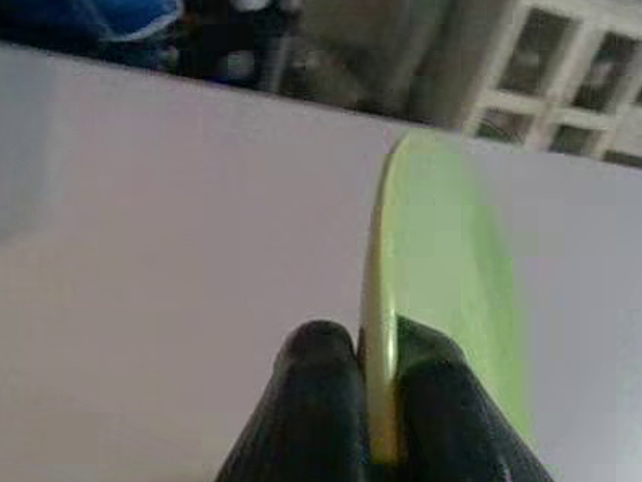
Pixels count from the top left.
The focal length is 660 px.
Prompt: Could you estimate how far point x=442, y=356 is from the camera? Give it in metres.
Response: It's 0.077 m away.

Prompt: Tell me the distance between the camera and point x=384, y=343. Give it in metres.
Response: Looks like 0.079 m.

Prompt: I'm checking: point x=342, y=414 further than 0.15 m from the camera? Yes or no?
Response: No.

Prompt: Could you figure out which of point x=397, y=410 and point x=243, y=68 is farther away?
Response: That would be point x=243, y=68.

Prompt: Distance of point x=426, y=366 from the lens? Give it in metres.
Response: It's roughly 0.074 m from the lens.

